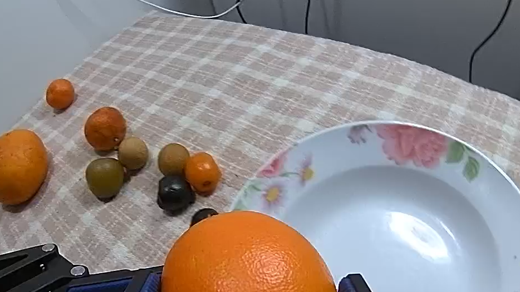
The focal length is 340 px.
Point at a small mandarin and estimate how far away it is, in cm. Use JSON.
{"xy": [202, 172], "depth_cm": 23.4}
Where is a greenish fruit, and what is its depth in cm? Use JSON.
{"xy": [104, 177], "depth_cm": 25.2}
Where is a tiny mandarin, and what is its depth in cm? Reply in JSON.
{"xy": [60, 94], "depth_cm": 35.4}
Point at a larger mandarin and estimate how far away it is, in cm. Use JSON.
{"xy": [104, 127], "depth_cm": 27.9}
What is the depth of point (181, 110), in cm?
30.6
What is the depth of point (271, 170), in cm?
20.2
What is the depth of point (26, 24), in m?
0.349
